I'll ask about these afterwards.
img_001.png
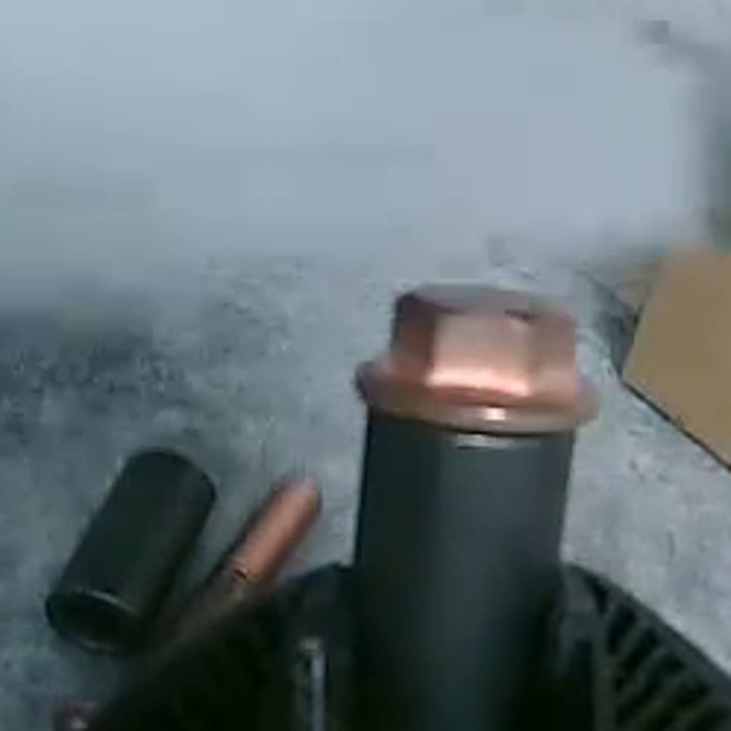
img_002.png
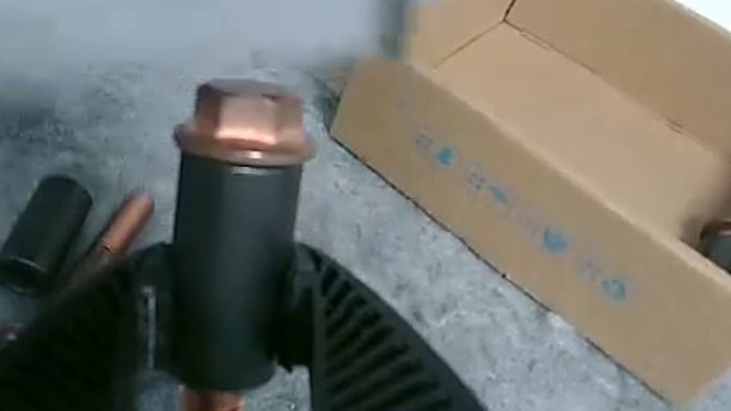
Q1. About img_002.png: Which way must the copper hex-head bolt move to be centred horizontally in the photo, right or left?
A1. right

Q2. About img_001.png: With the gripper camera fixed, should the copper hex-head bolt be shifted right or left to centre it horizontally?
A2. left

